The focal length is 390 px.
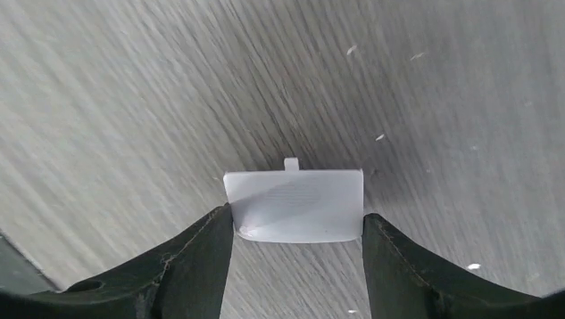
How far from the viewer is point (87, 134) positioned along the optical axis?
0.15 m

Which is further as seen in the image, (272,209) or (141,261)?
(272,209)

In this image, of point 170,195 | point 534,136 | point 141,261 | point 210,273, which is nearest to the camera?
point 141,261

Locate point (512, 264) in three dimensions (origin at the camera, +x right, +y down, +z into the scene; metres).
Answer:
(0.105, 0.048, 0.168)

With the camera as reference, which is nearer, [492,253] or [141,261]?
[141,261]

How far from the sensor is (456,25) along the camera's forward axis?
12.5 cm

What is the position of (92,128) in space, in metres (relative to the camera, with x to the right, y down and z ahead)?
(-0.073, -0.012, 0.153)

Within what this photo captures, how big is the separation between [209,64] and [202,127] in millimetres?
25

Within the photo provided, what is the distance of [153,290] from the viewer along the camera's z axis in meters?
0.07

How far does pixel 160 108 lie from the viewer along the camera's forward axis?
0.15 m

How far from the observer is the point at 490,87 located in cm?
13.3

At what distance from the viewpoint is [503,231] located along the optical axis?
0.16 metres

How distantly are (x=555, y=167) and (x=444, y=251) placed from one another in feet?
0.19

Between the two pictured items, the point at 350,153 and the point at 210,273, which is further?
the point at 350,153

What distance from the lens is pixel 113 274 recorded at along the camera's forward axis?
0.08 metres

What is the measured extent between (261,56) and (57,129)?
86 millimetres

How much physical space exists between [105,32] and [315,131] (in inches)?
3.16

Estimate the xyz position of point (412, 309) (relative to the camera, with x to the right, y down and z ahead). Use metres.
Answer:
(0.027, 0.032, 0.078)

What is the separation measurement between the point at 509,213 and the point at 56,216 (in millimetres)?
196

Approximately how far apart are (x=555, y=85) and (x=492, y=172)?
3.8 centimetres

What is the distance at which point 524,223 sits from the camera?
158 mm

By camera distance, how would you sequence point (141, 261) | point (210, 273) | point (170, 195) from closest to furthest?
point (141, 261) < point (210, 273) < point (170, 195)

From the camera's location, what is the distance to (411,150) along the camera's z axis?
14.7cm
